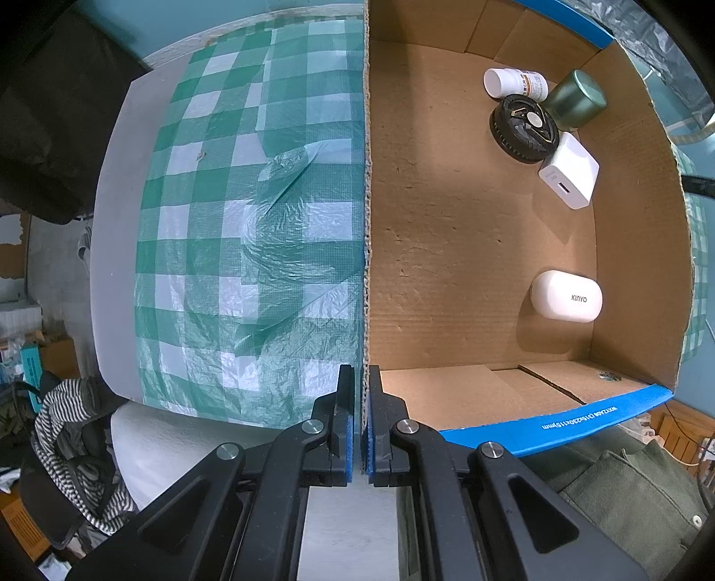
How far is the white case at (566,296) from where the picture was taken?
Roughly 6.3 inches.
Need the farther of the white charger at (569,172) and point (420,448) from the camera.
The white charger at (569,172).
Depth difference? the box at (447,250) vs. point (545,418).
Roughly 3.5 inches.
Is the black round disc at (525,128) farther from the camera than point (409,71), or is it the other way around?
Point (409,71).
